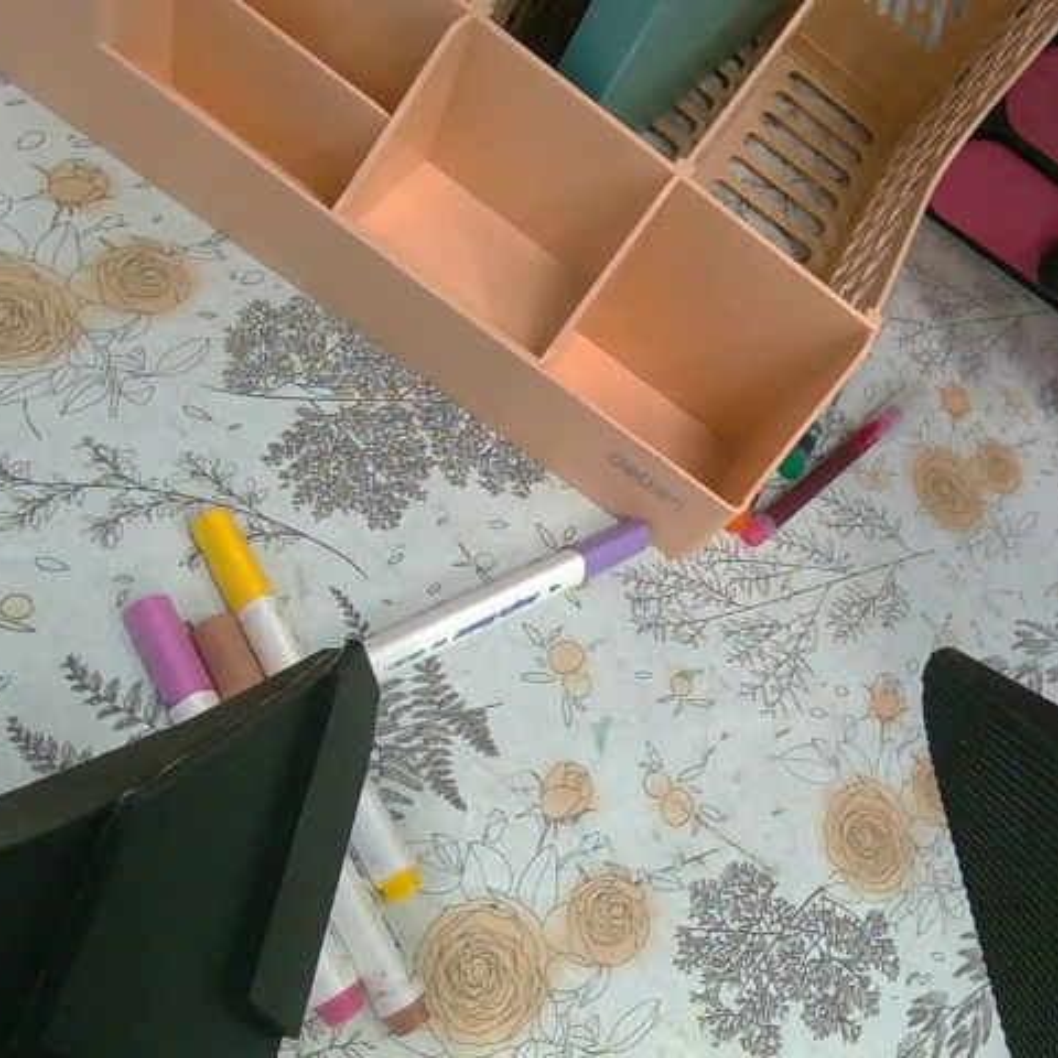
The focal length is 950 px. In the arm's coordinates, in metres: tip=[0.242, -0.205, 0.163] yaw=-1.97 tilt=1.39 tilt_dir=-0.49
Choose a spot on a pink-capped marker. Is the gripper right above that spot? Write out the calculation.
Pink-capped marker: at (181, 682)
Going straight down, the gripper lands at: (408, 829)
Gap right in the picture ≈ -0.067 m
Gap up in the picture ≈ 0.030 m
Picture right, in the arm's axes = (cos(yaw), sin(yaw)) = (cos(-1.97), sin(-1.97)) = (-0.389, -0.921)
Picture up, in the arm's axes = (-sin(yaw), cos(yaw)) = (0.921, -0.389)
Move = gap right × picture right + gap up × picture up = -0.067 × (-0.389, -0.921) + 0.030 × (0.921, -0.389) = (0.054, 0.050) m
New position = tip + move = (0.242, -0.205) + (0.054, 0.050) = (0.296, -0.155) m
Distance to move = √(0.054² + 0.050²) = 0.074 m
Lined up (within 0.02 m)? 0.074 ≥ 0.02, so no
